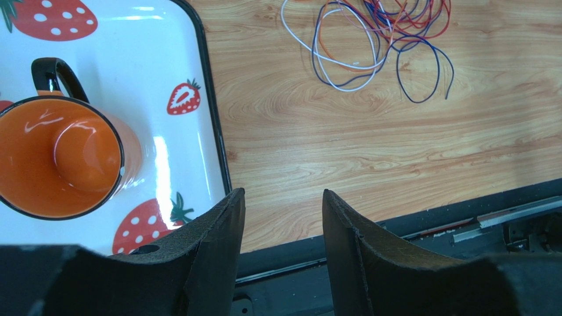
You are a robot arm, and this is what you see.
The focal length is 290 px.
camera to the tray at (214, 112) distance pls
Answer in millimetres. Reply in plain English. The tray at (214, 112) appears at a camera distance of 305mm.
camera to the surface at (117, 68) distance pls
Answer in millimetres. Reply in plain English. The surface at (117, 68) appears at a camera distance of 284mm.
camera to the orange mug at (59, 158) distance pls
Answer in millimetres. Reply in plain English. The orange mug at (59, 158) appears at a camera distance of 268mm.
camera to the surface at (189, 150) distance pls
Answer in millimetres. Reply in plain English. The surface at (189, 150) appears at a camera distance of 308mm.
